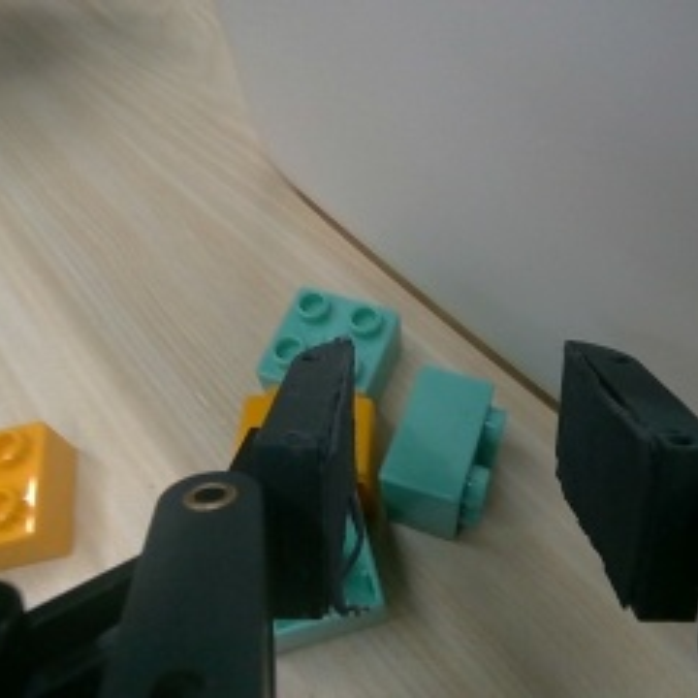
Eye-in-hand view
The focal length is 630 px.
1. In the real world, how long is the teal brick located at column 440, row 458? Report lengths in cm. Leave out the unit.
3.9
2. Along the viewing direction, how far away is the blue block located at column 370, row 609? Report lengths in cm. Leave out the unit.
14.3
